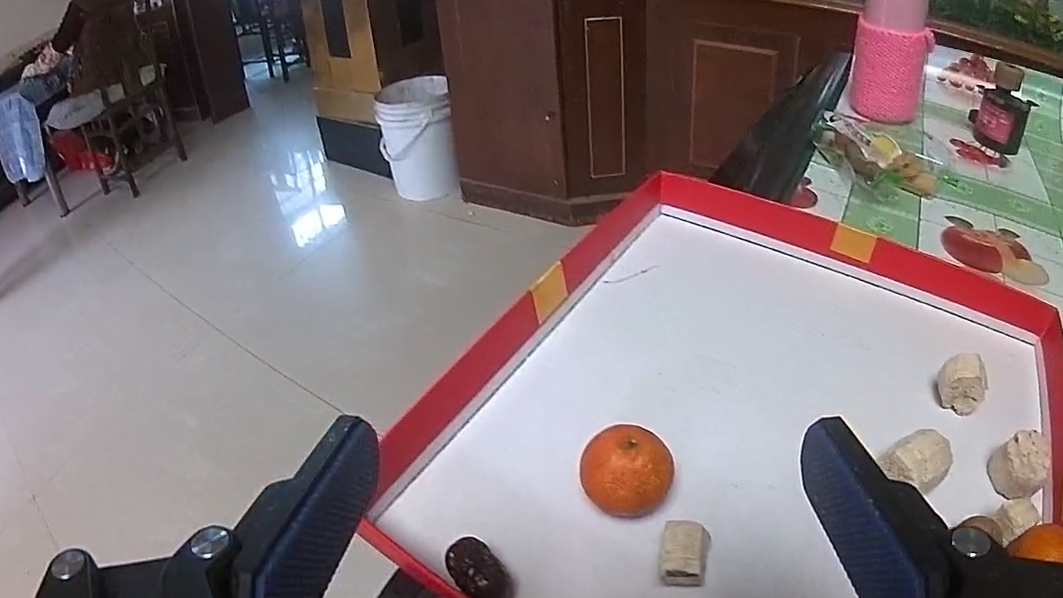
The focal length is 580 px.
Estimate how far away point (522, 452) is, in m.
0.217
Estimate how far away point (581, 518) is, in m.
0.194
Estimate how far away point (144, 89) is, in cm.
212.4
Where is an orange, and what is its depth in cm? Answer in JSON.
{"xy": [624, 463], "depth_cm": 18.1}
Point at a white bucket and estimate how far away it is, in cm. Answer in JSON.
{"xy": [411, 109], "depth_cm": 176.8}
